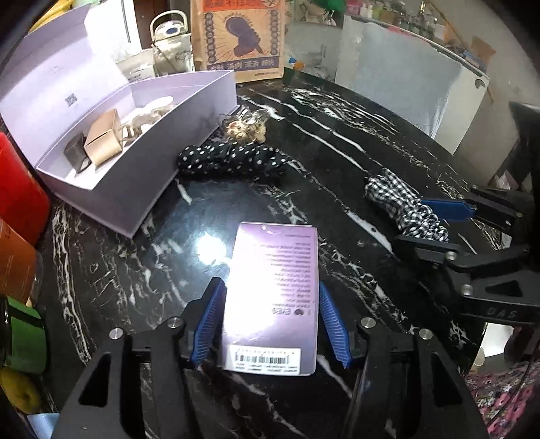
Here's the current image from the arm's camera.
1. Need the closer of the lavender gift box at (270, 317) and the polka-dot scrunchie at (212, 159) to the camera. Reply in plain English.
Between the lavender gift box at (270, 317) and the polka-dot scrunchie at (212, 159), the one closer to the camera is the lavender gift box.
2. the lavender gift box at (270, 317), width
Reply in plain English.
Side to side, the width of the lavender gift box at (270, 317) is about 2.0 inches.
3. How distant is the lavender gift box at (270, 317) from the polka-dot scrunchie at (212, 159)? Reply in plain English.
Straight-line distance, the polka-dot scrunchie at (212, 159) to the lavender gift box at (270, 317): 5.2 inches.
